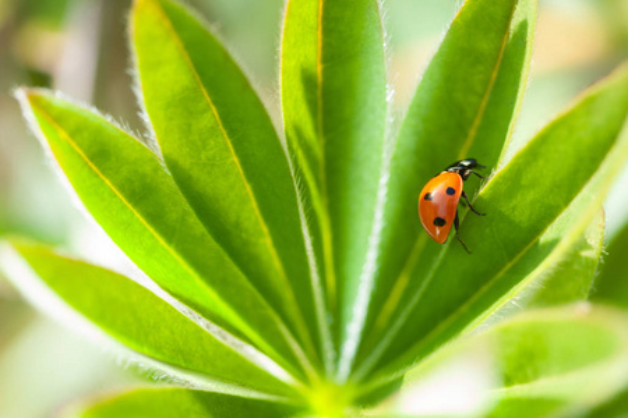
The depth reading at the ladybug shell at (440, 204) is nine centimetres.
